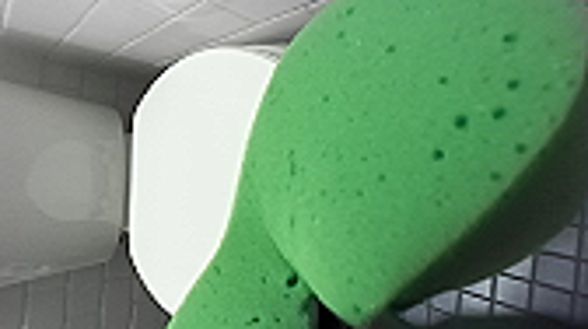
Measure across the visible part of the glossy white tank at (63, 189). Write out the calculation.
Real span ≈ 32.1 cm
Edge pixels: (63, 99), (63, 267)
Span in pixels = 267 - 99 = 168 px
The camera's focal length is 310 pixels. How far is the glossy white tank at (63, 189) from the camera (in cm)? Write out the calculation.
Depth = focal length × real span / span in pixels = 310 × 32.1 / 168 = 59.2 cm
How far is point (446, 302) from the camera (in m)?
0.58
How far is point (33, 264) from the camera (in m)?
0.54
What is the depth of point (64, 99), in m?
0.60
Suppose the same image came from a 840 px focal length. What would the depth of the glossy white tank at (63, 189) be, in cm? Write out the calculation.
Depth = focal length × real span / span in pixels = 840 × 32.1 / 168 = 160.5 cm
